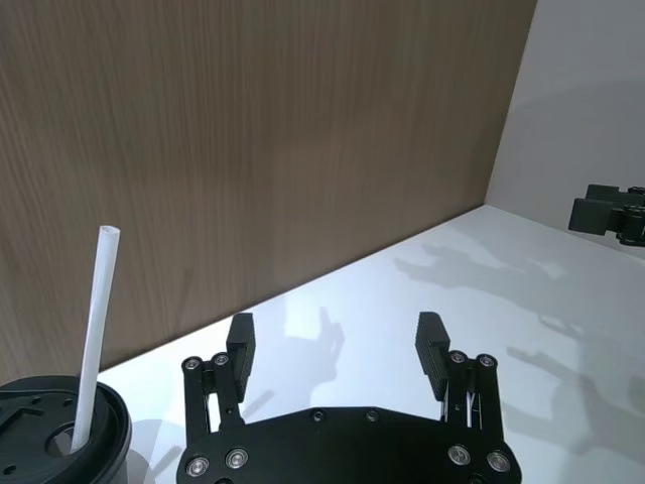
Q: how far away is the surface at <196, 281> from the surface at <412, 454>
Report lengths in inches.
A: Measured in 3D, the distance from the surface at <412, 454> to the surface at <196, 281> is 13 in.
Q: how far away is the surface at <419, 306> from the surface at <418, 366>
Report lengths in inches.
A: Measured in 3D, the distance from the surface at <418, 366> to the surface at <419, 306> is 4 in.
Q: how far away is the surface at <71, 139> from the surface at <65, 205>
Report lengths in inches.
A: Measured in 3D, the distance from the surface at <65, 205> to the surface at <71, 139> is 2 in.
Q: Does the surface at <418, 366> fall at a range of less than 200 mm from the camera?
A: no
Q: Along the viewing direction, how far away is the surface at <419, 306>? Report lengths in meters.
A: The camera is separated from the surface at <419, 306> by 0.50 m.
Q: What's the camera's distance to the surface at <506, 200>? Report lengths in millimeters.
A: In this image, the depth of the surface at <506, 200> is roughly 745 mm.
